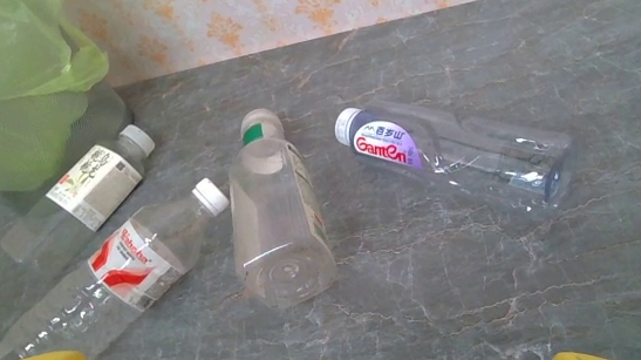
> What width must the gripper clear to close on the small white-labelled bottle at [284, 258]?
(1) 3.3 centimeters
(2) 6.3 centimeters
2
> What's the grasp width for the red-white label at [133, 270]?
(1) 7.6 centimeters
(2) 4.6 centimeters
2
> How long is the red-white label at [133, 270], as best you can tell?
(1) 31.0 centimeters
(2) 6.4 centimeters
(3) 14.1 centimeters
(4) 2.9 centimeters
2
> The red-white label at [133, 270] and the white-capped bottle at [151, 251]: distance?
2.1 centimeters
